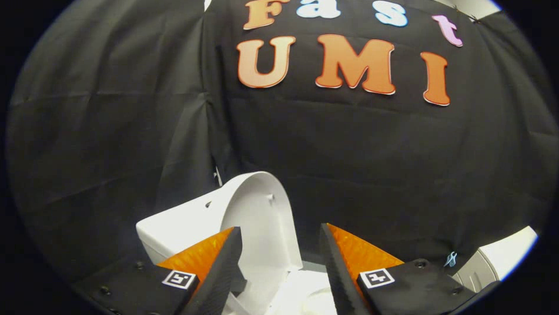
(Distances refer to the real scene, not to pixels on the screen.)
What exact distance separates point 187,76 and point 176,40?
1.075ft

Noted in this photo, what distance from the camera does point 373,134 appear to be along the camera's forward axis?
0.939 metres

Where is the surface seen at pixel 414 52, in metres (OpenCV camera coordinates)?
(0.780, -0.683, 0.707)

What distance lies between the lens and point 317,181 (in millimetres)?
1127

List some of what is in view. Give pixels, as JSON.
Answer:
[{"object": "toilet", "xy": [264, 236]}]

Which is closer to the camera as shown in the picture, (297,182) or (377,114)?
(377,114)

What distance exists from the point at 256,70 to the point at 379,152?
934 millimetres

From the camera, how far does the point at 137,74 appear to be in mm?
724

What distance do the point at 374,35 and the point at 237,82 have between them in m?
0.953

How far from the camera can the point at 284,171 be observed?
1194 millimetres

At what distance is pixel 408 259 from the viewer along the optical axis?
99.9 cm

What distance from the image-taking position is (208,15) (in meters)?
1.013

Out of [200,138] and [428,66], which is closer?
[428,66]

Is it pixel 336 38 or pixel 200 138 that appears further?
pixel 200 138

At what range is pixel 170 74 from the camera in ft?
3.065

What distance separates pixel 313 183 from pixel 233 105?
2.569 feet

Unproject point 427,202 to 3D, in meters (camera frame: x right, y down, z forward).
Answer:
(0.920, 0.342, 0.882)

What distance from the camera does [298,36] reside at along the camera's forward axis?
0.922 m
